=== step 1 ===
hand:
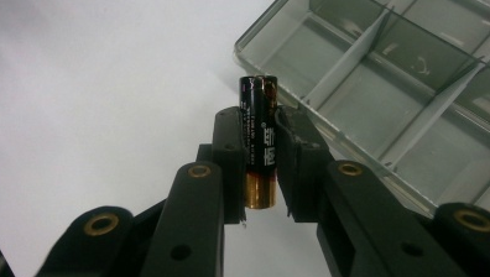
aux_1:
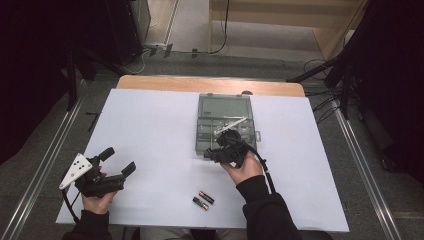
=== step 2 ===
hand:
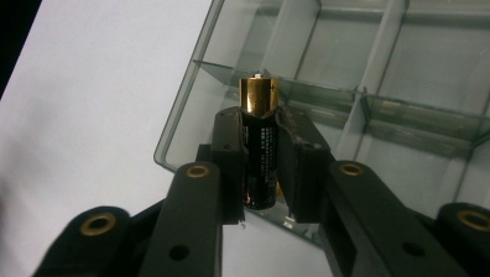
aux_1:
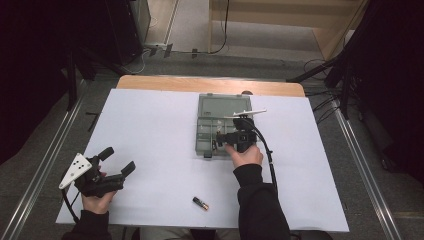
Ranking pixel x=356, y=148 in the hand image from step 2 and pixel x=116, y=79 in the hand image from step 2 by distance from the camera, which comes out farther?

pixel x=116, y=79 in the hand image from step 2

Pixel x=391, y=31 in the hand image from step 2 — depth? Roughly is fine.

13 cm

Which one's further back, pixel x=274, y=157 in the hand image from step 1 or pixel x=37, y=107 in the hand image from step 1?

pixel x=37, y=107 in the hand image from step 1

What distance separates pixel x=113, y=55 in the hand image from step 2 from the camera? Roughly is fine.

27 cm

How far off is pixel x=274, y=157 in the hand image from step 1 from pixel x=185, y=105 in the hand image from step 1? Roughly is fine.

11 cm

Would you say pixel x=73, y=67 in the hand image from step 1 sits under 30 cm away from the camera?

yes

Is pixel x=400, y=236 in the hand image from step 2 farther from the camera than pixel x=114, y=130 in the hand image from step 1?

no

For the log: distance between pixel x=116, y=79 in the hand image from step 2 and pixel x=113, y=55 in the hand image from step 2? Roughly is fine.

3 cm

